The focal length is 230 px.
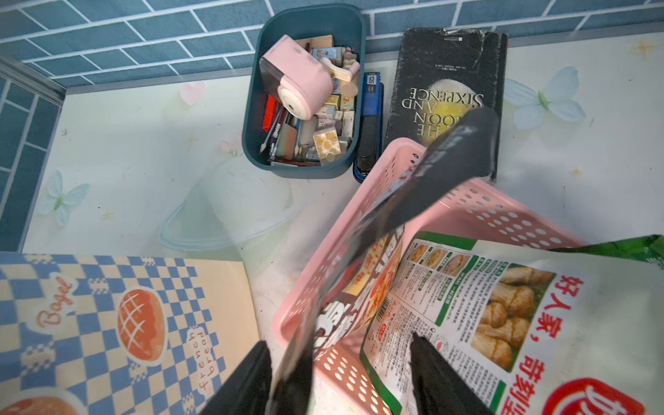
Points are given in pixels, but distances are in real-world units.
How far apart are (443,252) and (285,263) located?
21.6 cm

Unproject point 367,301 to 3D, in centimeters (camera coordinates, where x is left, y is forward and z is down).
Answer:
(-3.1, 22.4, 7.7)

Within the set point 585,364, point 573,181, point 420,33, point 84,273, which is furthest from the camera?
point 420,33

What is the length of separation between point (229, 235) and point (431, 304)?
1.010 ft

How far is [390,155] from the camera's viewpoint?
269 millimetres

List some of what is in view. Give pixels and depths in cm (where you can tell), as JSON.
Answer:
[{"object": "pink basket", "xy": [485, 204], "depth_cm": 26.6}, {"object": "white-and-green packet", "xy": [503, 305], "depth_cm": 17.1}, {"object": "blue stapler", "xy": [370, 125], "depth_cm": 31.9}, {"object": "black packet", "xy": [412, 194]}, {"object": "black book", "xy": [449, 90], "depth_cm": 33.9}]

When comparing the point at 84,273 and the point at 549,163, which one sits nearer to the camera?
the point at 84,273

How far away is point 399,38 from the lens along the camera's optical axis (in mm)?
384

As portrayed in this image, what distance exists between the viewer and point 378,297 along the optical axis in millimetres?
261

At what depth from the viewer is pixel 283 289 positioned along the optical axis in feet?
1.12

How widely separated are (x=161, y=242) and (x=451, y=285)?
1.446ft

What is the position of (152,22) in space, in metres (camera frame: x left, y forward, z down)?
(0.305, 0.388, -0.299)

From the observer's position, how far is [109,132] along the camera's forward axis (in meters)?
0.47

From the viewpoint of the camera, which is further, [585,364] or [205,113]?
[205,113]

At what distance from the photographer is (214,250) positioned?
37.4 cm

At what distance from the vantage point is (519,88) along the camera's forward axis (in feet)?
1.13

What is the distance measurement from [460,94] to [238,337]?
429 mm

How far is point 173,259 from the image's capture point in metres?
0.23
